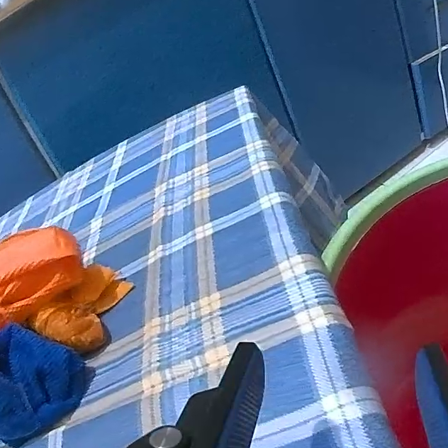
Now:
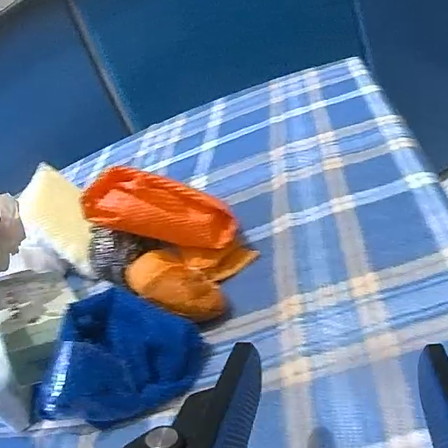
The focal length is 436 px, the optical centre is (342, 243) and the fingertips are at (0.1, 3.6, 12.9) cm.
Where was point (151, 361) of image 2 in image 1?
[42, 384]
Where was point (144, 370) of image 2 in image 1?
[38, 392]
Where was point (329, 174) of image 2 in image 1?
[197, 204]
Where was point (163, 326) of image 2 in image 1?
[47, 354]
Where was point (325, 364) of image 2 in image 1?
[173, 376]
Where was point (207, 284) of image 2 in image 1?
[90, 317]
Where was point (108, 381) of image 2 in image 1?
[10, 404]
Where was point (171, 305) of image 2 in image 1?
[60, 339]
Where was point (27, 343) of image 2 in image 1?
out of view
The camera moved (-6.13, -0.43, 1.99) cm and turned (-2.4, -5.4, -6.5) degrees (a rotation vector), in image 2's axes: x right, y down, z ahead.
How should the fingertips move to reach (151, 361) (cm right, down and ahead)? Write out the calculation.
Same point in image 1: (42, 384)
Lens distortion: too large to triangulate
Depth ~ 17.8 cm
Right of the camera ~ -8.6 cm
Down from the camera ~ 5.3 cm
Offset = (right, down, depth) - fingertips = (-8.6, 5.3, 17.8) - (0.1, 3.6, 12.9) = (-8.7, 1.7, 4.9) cm
Between the fingers? no
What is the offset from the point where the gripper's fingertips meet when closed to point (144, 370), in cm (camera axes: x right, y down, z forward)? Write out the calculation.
Same point in image 1: (38, 392)
Lens distortion: too large to triangulate
Depth ~ 17.6 cm
Right of the camera ~ -8.9 cm
Down from the camera ~ 5.7 cm
Offset = (right, down, depth) - fingertips = (-8.9, 5.7, 17.6) - (0.1, 3.6, 12.9) = (-9.0, 2.1, 4.7) cm
Between the fingers? no
